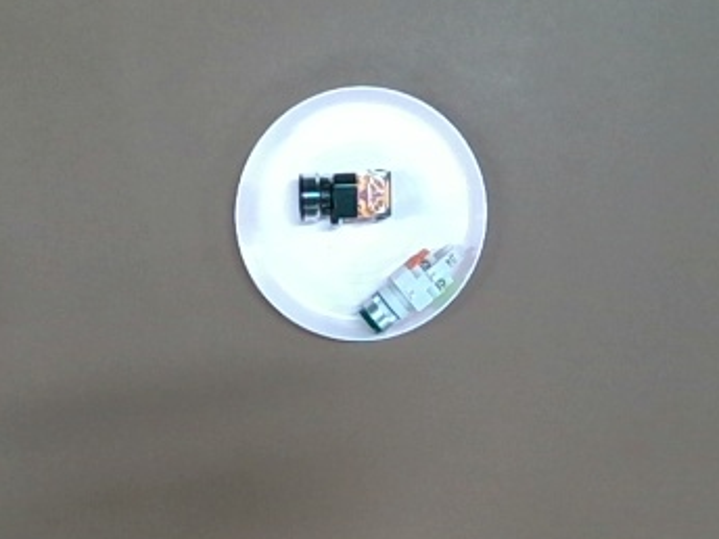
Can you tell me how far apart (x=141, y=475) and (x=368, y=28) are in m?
0.386

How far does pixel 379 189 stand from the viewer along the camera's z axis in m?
0.604

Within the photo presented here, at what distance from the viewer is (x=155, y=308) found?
2.037ft

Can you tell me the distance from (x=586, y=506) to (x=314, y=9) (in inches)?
17.18

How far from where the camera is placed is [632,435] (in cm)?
64.1

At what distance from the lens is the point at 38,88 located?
1.988 ft

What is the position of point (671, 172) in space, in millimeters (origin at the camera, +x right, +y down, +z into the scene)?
(231, -70, 627)

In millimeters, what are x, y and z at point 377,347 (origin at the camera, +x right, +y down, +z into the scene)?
(13, 62, 629)

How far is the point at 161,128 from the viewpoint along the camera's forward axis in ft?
2.006

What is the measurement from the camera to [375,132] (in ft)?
2.008

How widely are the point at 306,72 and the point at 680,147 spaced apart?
28.2 cm

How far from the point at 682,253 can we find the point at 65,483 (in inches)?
20.28

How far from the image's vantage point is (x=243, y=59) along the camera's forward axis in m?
0.610

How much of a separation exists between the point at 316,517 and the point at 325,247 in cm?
21.7

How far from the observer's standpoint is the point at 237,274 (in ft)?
2.038

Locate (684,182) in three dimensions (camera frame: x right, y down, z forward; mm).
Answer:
(241, -62, 628)

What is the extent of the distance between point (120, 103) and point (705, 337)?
18.85 inches

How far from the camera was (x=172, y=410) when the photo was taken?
627 millimetres
